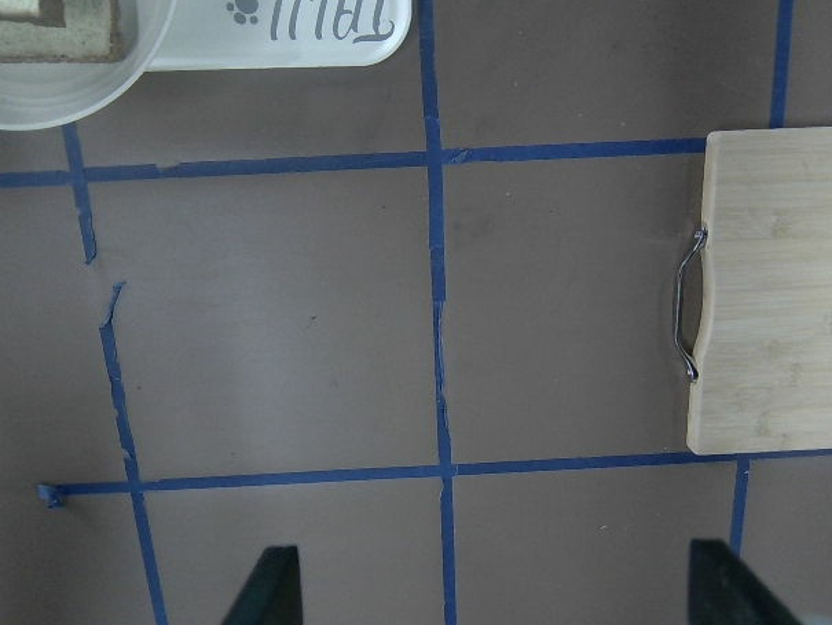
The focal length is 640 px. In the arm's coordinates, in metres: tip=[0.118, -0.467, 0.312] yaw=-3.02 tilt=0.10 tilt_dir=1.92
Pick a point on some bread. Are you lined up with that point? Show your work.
Bread: at (90, 37)
Going straight down, the gripper lands at: (449, 315)
Error right in the image ~ -0.198 m
Error up in the image ~ 0.178 m
Image right, in the arm's axes = (cos(yaw), sin(yaw)) = (cos(-3.02), sin(-3.02)) = (-0.993, -0.121)
Image up, in the arm's axes = (-sin(yaw), cos(yaw)) = (0.121, -0.993)
Move = error right * image right + error up * image up = -0.198 * (-0.993, -0.121) + 0.178 * (0.121, -0.993) = (0.218, -0.153) m
New position = tip + move = (0.118, -0.467) + (0.218, -0.153) = (0.336, -0.620) m
Distance to move = sqrt(0.218**2 + (-0.153)**2) = 0.266 m
Lined up (within 0.02 m)? 0.266 >= 0.02, so no
